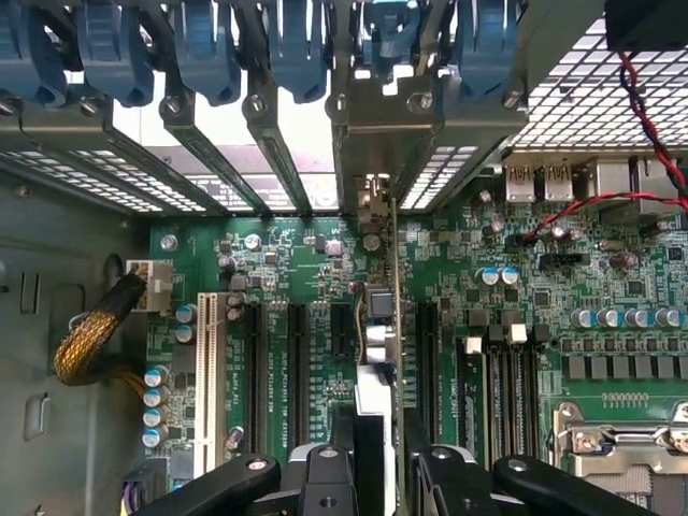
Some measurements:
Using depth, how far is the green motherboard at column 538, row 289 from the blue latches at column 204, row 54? 0.181 metres
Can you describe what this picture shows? It shows the inside of an open computer case with a green circuit board, expansion slots, blue latches along the top, some cables, and a black gripper reaching in from the bottom edge.
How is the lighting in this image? The inside is fairly evenly lit, while bright light shows through the openings at the top.
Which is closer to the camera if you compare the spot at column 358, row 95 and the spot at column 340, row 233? The spot at column 358, row 95
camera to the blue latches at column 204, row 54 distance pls 0.088 metres
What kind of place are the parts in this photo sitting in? They are inside an open metal computer case.
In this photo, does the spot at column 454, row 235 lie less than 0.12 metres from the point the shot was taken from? No
